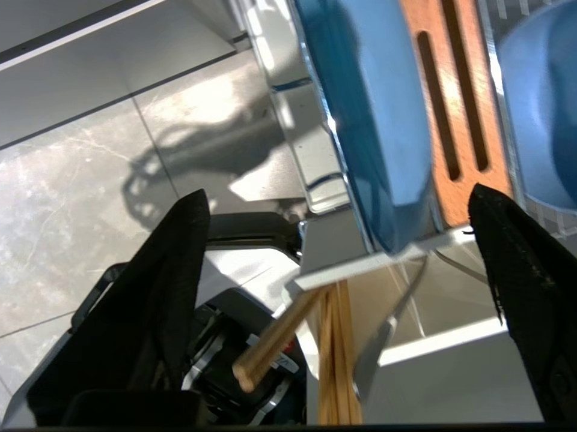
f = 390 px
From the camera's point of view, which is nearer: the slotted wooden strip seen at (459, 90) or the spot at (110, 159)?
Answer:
The slotted wooden strip seen at (459, 90).
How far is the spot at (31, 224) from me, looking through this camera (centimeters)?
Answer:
About 94.0 cm.
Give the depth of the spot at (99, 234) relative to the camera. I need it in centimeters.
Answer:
About 93.4 cm.
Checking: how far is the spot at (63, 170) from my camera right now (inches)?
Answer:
About 35.0 in.
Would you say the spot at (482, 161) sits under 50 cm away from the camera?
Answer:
Yes.
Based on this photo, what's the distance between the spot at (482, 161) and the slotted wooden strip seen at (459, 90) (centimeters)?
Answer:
About 4.4 cm.
